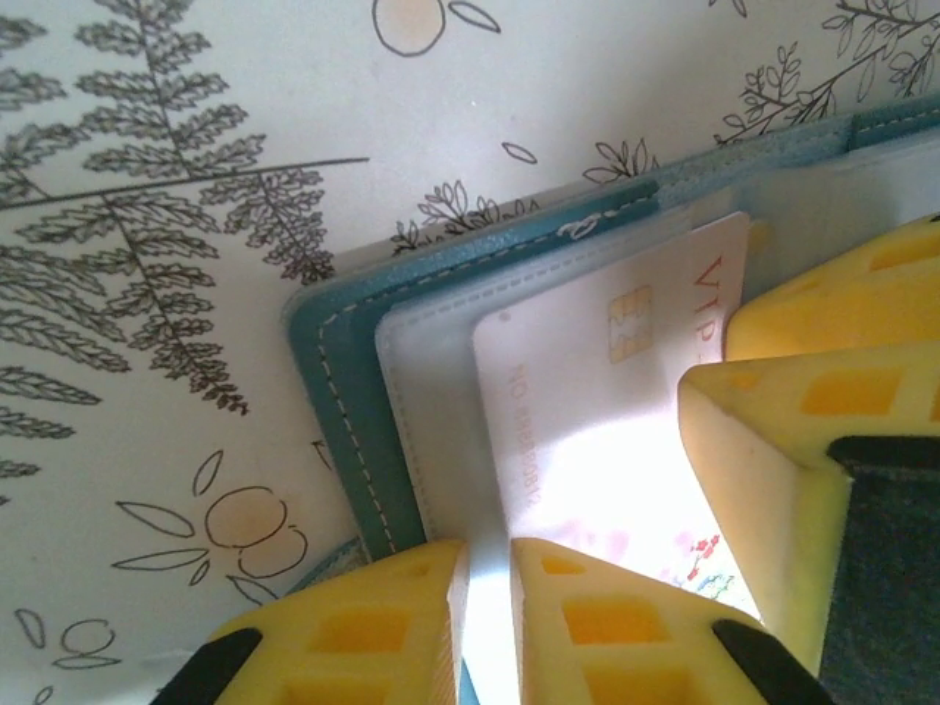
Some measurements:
What left-right shift would put the TCP in line with the card at (588, 426), in cm? -> right: 1.7
Along the gripper's forward direction, how far do the fingertips have left to the card at (588, 426), in cm? -> 0.9
How far should the fingers shift up or down, in the wrist frame, to be in line with the card at (588, 426), in cm? -> up: 2.1
